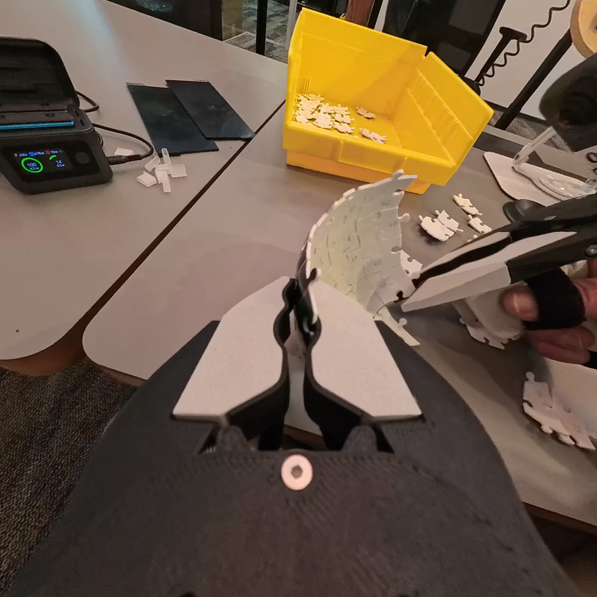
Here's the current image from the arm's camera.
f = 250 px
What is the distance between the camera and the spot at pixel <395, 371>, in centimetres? about 7.4 centimetres
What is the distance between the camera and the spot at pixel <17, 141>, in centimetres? about 19.3 centimetres
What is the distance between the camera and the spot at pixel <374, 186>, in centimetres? about 14.7 centimetres
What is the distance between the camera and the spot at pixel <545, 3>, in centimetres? about 211.4 centimetres
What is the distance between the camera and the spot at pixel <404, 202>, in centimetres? about 32.1 centimetres
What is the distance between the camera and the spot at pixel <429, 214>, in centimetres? about 31.8 centimetres
